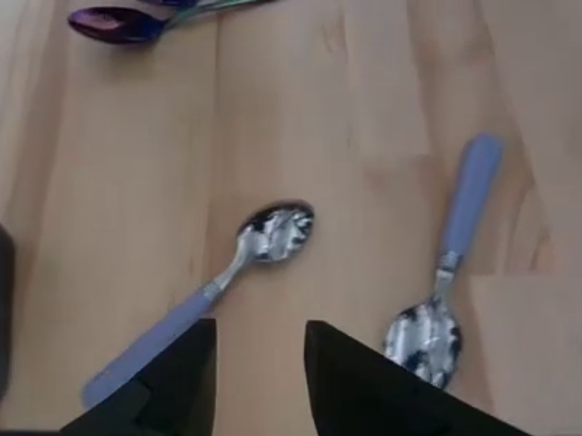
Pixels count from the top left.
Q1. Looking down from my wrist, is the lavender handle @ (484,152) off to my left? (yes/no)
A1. no

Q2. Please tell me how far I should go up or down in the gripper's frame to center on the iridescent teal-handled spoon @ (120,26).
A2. up by 10.4 cm

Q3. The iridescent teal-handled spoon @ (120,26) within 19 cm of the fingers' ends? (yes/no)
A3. no

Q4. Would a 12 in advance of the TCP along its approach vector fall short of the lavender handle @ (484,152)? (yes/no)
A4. no

